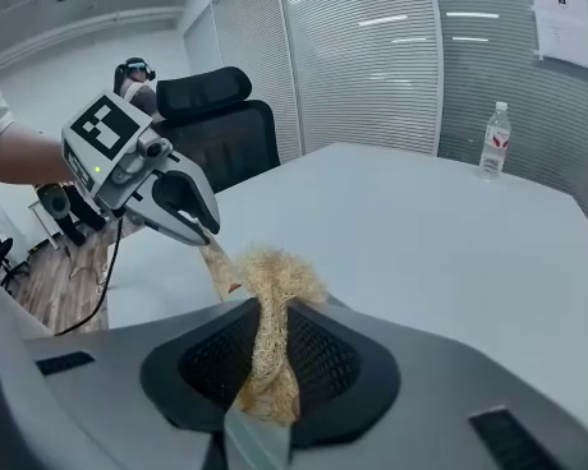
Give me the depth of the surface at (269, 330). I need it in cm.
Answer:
10.7 centimetres.
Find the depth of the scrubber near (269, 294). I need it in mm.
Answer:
110 millimetres.
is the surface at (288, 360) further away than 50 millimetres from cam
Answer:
Yes.
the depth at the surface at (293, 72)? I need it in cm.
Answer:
107.6 centimetres.
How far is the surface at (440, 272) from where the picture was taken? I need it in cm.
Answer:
23.0 centimetres.
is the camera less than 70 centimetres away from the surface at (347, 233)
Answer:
Yes.
